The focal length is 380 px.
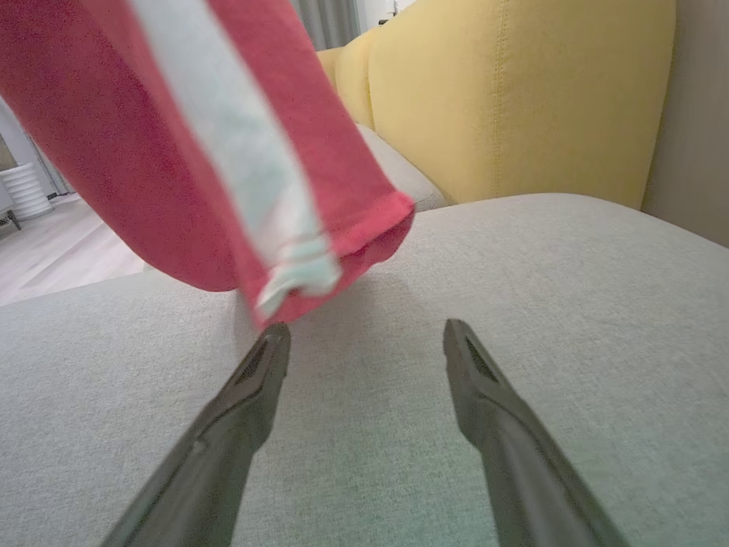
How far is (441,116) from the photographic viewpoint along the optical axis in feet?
2.510

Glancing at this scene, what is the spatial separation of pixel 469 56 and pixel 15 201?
316.9 cm

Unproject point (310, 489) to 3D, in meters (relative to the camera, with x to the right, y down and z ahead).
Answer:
(-0.026, 0.105, 0.176)

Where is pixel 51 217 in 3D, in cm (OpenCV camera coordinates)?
(-224.8, -40.2, 269.7)

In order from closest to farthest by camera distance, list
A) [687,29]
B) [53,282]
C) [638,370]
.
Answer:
1. [638,370]
2. [687,29]
3. [53,282]

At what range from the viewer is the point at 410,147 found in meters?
1.020

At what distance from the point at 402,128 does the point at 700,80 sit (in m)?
0.665

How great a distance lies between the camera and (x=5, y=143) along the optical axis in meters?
2.686

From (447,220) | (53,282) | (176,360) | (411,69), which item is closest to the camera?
(176,360)

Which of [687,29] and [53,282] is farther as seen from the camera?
[53,282]

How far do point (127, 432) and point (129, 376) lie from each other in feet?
0.177

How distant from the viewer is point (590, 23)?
53.4 cm

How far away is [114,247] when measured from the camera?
5.934 ft

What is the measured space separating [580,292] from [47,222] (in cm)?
330.0

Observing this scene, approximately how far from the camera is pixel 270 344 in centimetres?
9.7

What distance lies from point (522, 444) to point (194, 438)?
6.1 cm

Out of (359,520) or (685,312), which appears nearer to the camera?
(359,520)

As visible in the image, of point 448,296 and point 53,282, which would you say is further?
point 53,282

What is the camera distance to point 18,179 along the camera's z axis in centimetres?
266.5

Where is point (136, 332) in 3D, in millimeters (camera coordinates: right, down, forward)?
(-189, 49, 310)

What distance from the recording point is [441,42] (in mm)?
716

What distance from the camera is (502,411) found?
2.91 inches

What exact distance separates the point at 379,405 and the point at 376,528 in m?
0.065
